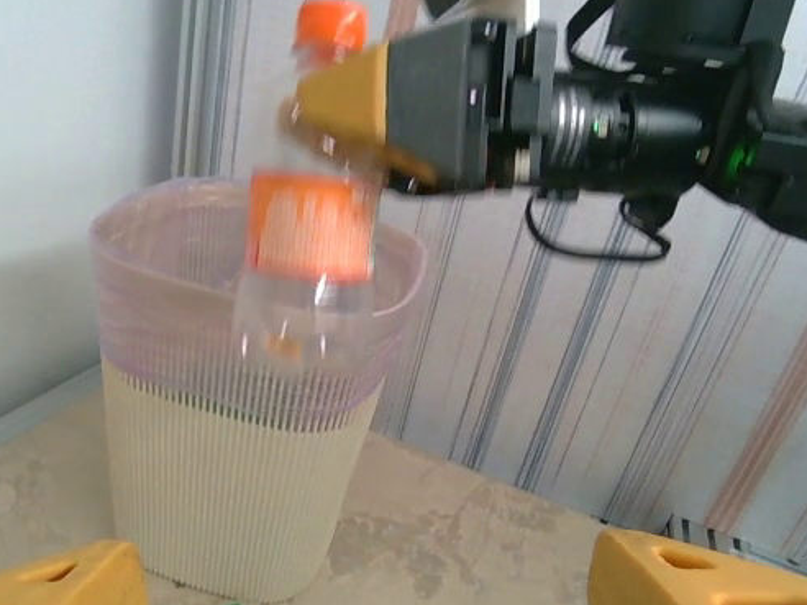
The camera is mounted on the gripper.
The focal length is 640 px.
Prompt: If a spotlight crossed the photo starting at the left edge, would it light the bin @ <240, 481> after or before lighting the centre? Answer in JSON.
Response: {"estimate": "before"}

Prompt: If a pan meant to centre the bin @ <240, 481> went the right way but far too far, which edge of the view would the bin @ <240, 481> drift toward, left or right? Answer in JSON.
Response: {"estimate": "right"}

